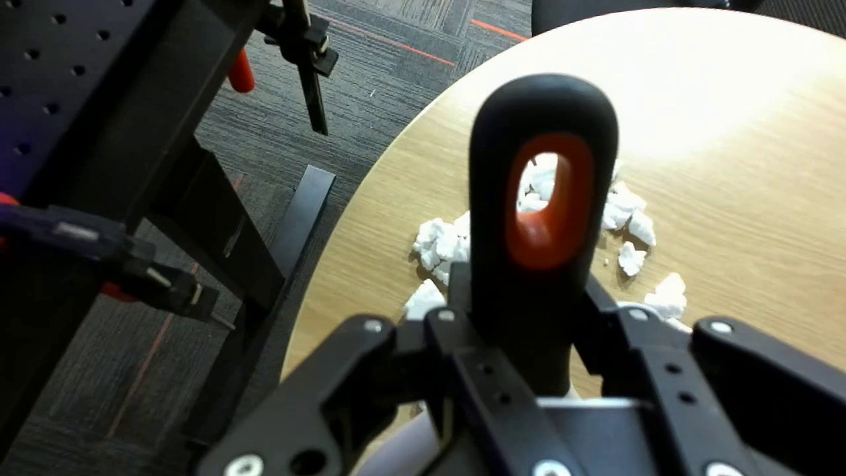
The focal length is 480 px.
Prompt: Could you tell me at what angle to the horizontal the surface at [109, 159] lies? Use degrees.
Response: 1 deg.

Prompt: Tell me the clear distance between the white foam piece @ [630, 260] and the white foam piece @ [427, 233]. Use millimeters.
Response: 161 mm.

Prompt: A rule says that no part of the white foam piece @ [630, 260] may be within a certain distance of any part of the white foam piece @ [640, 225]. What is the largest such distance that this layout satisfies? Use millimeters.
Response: 10 mm.

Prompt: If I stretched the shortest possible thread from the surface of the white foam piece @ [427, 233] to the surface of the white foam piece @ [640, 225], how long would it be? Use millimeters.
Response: 171 mm.

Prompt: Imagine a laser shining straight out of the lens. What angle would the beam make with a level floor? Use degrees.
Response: 70 deg.

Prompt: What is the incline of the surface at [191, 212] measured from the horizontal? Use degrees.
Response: 90 deg.

